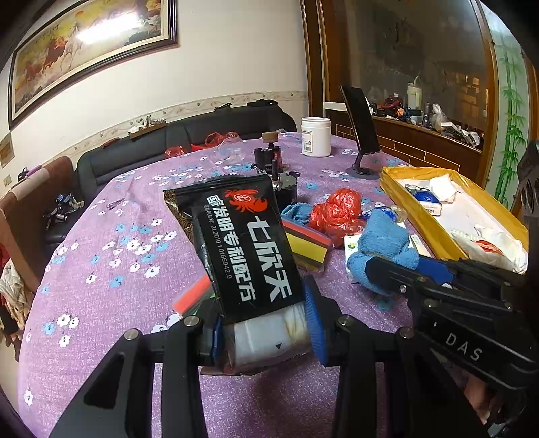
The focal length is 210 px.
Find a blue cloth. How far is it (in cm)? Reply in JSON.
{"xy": [298, 212], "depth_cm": 26.2}
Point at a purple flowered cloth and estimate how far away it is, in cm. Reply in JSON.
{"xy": [117, 274], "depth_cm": 21.7}
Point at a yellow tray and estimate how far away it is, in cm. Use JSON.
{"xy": [437, 238], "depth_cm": 19.7}
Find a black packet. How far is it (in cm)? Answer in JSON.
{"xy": [229, 218], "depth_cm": 10.7}
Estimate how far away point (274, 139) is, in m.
0.414
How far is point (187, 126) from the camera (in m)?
1.341
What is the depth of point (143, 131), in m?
1.199
